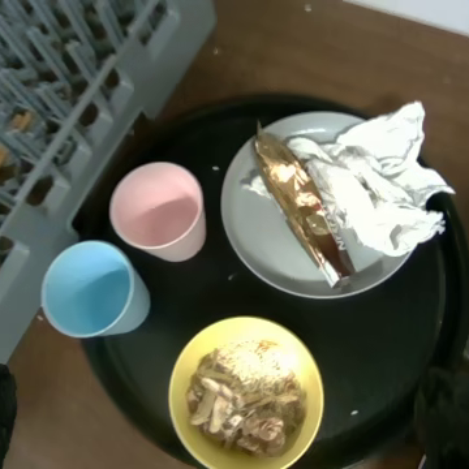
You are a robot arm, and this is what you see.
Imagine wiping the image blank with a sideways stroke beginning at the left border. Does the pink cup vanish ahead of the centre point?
Yes

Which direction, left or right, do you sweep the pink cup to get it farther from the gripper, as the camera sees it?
Left

